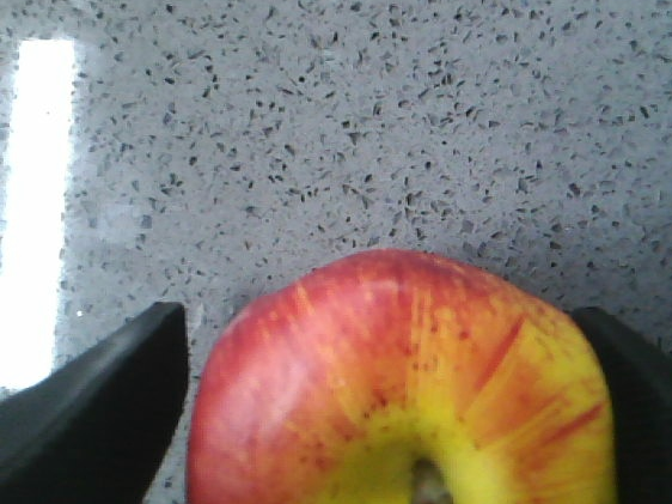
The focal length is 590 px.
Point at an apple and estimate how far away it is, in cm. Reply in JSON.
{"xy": [397, 380], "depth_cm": 8.3}
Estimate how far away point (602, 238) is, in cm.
15.2
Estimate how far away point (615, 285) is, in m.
0.151
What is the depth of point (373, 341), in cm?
8.5
